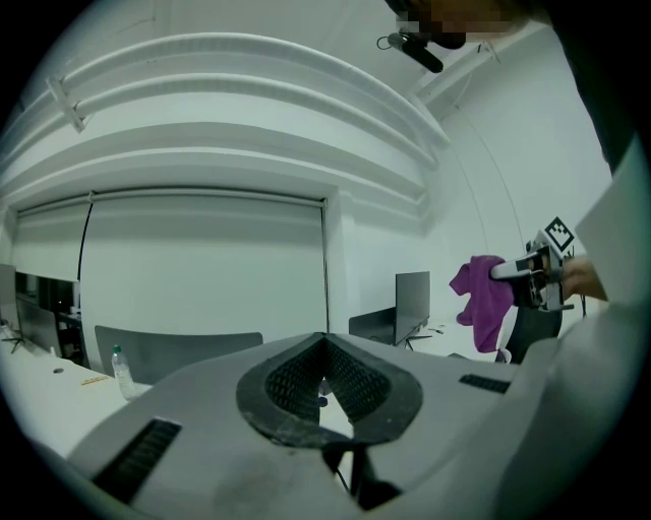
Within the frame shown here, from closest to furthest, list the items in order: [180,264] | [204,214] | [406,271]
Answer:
[180,264] → [204,214] → [406,271]

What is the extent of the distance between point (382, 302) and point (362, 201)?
0.704 metres

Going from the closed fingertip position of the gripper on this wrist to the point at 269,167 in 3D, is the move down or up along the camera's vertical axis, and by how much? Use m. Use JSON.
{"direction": "up", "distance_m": 0.552}

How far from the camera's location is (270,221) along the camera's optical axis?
0.917m

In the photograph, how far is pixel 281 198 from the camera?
0.935m

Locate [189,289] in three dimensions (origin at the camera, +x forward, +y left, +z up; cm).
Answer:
(66.0, 71.9, -17.2)

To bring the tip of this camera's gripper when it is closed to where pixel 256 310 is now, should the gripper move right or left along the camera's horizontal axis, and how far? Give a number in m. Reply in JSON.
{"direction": "left", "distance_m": 0.384}

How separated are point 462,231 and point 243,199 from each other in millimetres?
1754

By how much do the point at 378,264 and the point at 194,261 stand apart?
1115 millimetres

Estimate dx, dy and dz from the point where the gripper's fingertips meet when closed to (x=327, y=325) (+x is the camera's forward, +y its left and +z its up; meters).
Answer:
(0.853, -0.015, -0.394)

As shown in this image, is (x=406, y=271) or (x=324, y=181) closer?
(x=324, y=181)

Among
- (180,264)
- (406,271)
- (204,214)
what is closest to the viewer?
(180,264)

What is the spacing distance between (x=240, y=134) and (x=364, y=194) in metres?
0.883

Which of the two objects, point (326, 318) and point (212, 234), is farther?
point (326, 318)

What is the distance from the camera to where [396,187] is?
122.1cm

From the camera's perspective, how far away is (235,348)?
1.648 feet

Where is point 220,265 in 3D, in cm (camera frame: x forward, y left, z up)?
(75.5, 57.2, -4.2)

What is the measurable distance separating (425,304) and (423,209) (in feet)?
3.138

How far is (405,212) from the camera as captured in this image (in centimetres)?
124.7

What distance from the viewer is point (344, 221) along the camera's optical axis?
89.4cm

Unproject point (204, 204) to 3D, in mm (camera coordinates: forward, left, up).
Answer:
(755, 708, 321)

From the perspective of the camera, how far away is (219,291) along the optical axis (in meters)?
0.730

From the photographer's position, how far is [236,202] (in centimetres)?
84.1

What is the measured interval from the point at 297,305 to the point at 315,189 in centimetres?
74.7

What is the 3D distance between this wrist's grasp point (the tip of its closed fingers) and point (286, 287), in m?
0.828

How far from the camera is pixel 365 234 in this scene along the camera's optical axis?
3.213 ft

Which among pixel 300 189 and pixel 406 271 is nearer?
pixel 300 189
